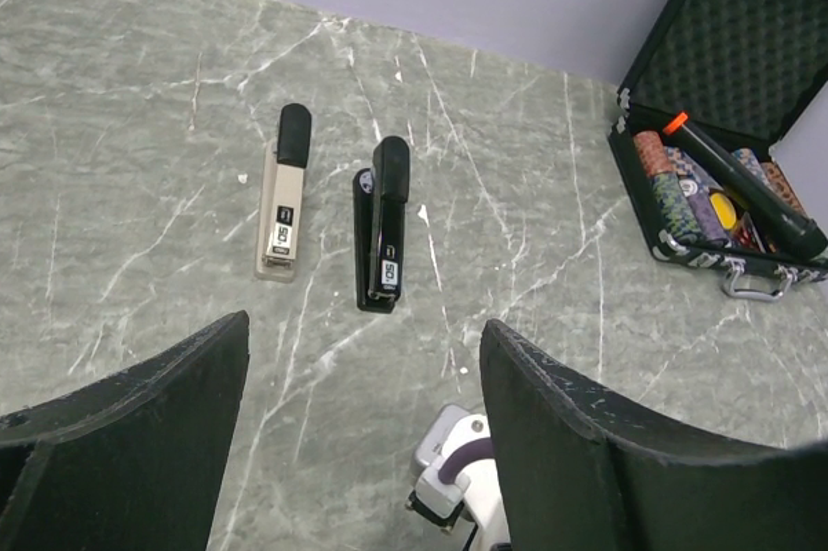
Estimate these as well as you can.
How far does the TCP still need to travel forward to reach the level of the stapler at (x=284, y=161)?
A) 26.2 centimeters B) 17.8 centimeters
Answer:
A) 26.2 centimeters
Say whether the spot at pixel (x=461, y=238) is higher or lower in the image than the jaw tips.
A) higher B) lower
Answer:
A) higher
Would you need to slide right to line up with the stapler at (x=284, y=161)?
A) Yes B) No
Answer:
B) No
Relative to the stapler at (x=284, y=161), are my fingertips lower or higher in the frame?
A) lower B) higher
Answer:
A) lower
